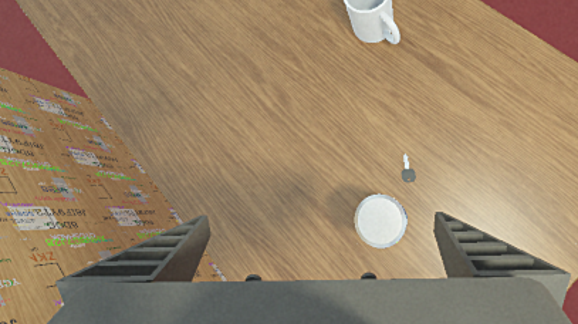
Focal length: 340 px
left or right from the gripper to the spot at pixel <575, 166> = right
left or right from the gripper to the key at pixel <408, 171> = right
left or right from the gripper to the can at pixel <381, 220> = right
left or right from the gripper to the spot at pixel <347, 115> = right
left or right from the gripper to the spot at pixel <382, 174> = right
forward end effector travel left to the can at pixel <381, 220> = 16.2 centimetres
